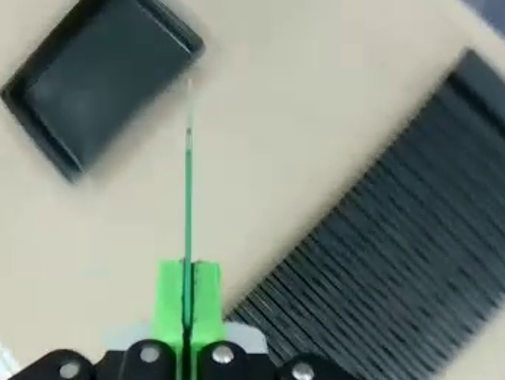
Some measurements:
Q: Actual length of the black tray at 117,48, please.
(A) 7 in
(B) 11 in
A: A
